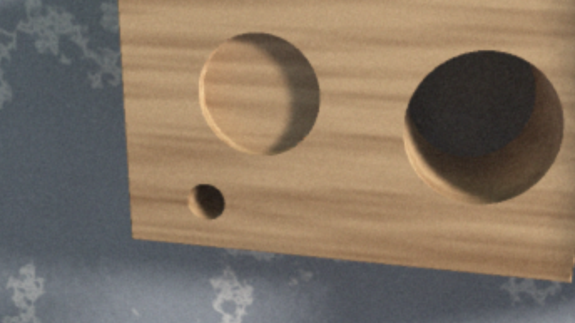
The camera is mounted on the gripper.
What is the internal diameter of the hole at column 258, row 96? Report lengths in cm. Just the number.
2.5
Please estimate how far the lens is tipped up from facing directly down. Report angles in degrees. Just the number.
20
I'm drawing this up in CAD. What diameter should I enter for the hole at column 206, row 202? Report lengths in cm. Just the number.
0.8
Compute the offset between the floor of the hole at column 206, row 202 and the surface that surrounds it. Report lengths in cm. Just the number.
1.2
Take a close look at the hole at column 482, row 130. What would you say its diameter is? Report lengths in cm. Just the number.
3.1
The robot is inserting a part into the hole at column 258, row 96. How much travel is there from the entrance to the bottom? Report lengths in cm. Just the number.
0.3
